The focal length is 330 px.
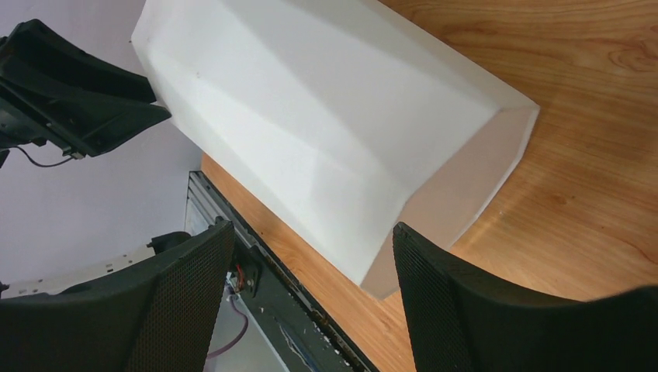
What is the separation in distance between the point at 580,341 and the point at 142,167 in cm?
87.9

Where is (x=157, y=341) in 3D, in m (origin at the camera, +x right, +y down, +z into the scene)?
(-0.042, 0.039, 0.082)

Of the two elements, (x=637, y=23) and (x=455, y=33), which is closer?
(x=637, y=23)

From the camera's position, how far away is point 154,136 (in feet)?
2.54

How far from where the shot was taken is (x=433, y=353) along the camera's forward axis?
9.3 centimetres

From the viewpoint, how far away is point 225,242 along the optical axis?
135mm

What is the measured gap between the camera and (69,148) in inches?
11.97

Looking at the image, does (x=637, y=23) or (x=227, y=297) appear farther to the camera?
(x=227, y=297)

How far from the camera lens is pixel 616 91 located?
21.0cm

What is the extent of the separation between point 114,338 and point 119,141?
0.30 meters

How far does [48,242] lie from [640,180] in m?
0.97

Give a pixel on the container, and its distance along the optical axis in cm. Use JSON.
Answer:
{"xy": [326, 116], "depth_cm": 15.3}

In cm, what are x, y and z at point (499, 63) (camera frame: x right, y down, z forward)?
(13.8, -9.6, 26.3)

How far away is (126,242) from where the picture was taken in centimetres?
83.9

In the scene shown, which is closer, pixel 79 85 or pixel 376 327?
pixel 79 85

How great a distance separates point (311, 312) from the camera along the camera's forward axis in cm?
48.5

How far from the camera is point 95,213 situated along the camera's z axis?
2.509 feet

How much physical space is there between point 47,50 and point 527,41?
1.287 feet
